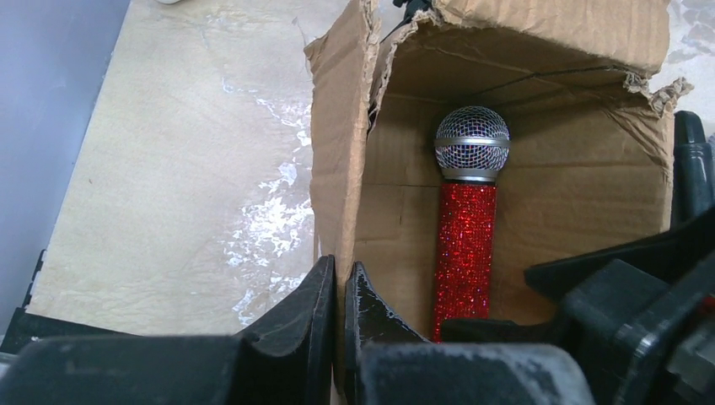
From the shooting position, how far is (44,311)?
0.303 metres

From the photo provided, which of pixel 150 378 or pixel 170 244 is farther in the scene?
pixel 170 244

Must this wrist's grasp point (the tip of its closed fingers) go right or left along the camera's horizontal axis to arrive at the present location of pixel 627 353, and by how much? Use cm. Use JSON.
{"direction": "right", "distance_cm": 6.1}

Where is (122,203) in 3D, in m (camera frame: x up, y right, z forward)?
(0.000, -0.211, 0.317)

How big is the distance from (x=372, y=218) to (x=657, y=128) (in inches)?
6.56

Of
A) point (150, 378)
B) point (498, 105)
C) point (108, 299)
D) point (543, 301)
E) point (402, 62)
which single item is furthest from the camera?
point (108, 299)

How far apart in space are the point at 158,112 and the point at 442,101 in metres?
0.252

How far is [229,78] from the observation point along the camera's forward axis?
1.105 feet

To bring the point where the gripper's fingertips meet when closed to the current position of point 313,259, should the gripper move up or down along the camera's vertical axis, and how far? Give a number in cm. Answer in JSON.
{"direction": "down", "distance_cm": 2.4}

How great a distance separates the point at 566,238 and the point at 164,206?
314 mm

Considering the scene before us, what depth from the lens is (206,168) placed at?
12.82 inches

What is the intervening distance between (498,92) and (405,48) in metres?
0.089

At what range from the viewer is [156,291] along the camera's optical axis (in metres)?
0.310

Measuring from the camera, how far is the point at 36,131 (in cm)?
31.7

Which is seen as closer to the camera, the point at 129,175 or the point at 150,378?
the point at 150,378

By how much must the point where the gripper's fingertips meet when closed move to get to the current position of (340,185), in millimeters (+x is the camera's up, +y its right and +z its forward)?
(31, 0, -21)

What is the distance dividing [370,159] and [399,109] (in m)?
0.040

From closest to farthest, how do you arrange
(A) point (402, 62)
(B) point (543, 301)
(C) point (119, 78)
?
1. (A) point (402, 62)
2. (B) point (543, 301)
3. (C) point (119, 78)

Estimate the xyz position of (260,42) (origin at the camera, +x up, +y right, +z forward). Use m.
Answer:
(0.153, -0.096, 0.343)

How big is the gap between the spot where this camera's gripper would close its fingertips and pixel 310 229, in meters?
0.181

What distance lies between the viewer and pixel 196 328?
309 mm

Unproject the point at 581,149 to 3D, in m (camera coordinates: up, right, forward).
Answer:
(0.031, 0.126, 0.207)

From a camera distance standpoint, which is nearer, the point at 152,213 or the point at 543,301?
the point at 543,301

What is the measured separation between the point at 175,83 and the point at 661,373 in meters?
0.378

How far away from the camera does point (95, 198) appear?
316 millimetres

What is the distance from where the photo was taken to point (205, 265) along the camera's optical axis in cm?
31.6

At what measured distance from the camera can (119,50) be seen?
13.12 inches
